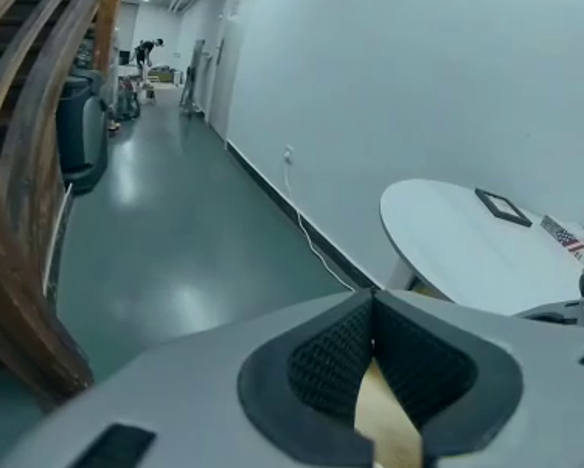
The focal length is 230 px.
Range to the point at (x=322, y=111)?
A) 600 millimetres B) 2090 millimetres C) 3903 millimetres D) 1120 millimetres

D) 1120 millimetres

depth from camera for the point at (x=210, y=195)
A) 2463 millimetres B) 1683 millimetres

B) 1683 millimetres

The point at (x=437, y=178) and the point at (x=260, y=87): which is further from the camera?
A) the point at (x=437, y=178) B) the point at (x=260, y=87)

B) the point at (x=260, y=87)

Figure out the depth difference between the point at (x=216, y=48) and the closer point at (x=225, y=302)
A) 1365 millimetres B) 958 millimetres

A) 1365 millimetres

What's the length of the vector from the point at (x=437, y=178) to the point at (x=210, y=195)?
A) 1464 millimetres B) 2591 millimetres C) 828 millimetres

A) 1464 millimetres

At what distance from the camera does the point at (x=379, y=145) appear?
A) 879 millimetres B) 140 millimetres C) 476 millimetres D) 258 millimetres

A) 879 millimetres

Can you estimate how far the point at (x=216, y=48) is from the point at (x=225, y=302)?
A) 12367 millimetres B) 6031 millimetres C) 2941 millimetres D) 25360 millimetres

C) 2941 millimetres

